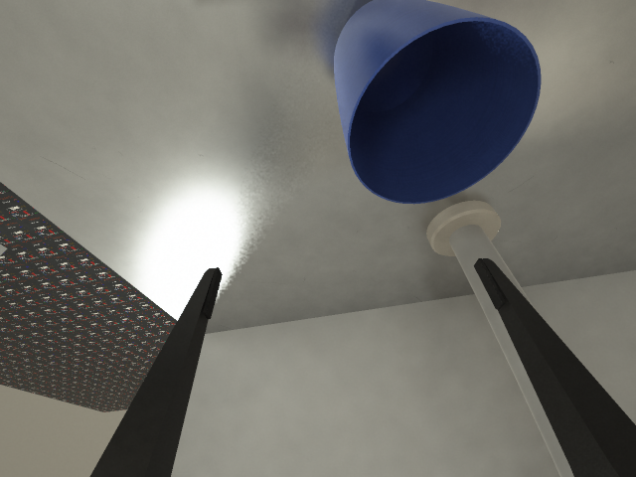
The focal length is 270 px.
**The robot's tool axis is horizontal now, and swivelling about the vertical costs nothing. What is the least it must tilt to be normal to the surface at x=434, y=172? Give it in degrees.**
1°

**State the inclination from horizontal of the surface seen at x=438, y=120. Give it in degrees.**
88°

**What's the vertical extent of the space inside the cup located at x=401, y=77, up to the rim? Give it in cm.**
12.6 cm

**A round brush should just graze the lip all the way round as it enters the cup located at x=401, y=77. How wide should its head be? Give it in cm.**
8.9 cm

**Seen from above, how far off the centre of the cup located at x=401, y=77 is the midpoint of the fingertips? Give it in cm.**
5.6 cm

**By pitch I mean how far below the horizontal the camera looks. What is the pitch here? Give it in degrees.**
43°

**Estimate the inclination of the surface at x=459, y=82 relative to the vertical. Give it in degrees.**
3°

